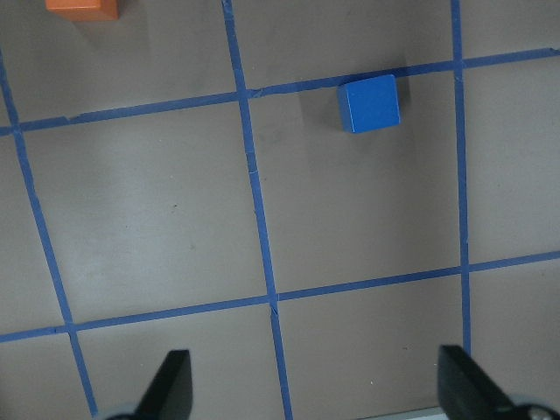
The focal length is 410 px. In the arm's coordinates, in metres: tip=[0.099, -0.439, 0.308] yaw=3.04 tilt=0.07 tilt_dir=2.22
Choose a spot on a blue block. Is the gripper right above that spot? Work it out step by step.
Blue block: at (368, 102)
Where the gripper would land: (280, 218)
Offset right in the picture: about 0.089 m
Offset up in the picture: about 0.124 m
Picture right, in the arm's axes = (cos(yaw), sin(yaw)) = (cos(3.04), sin(3.04)) = (-0.995, 0.101)
Picture up, in the arm's axes = (-sin(yaw), cos(yaw)) = (-0.101, -0.995)
Move = offset right * picture right + offset up * picture up = 0.089 * (-0.995, 0.101) + 0.124 * (-0.101, -0.995) = (-0.101, -0.114) m
Target = tip + move = (0.099, -0.439) + (-0.101, -0.114) = (-0.002, -0.553) m
Length of the move = sqrt((-0.101)^2 + (-0.114)^2) = 0.152 m
Lined up (within 0.02 m)? 0.152 >= 0.02, so no
